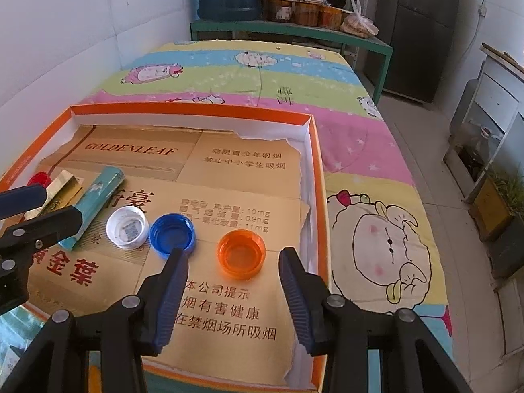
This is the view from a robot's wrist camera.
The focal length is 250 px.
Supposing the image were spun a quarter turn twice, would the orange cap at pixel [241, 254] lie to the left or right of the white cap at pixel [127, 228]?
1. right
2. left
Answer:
2.
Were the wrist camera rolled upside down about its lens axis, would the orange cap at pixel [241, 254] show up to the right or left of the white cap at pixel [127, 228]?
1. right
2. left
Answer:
2.
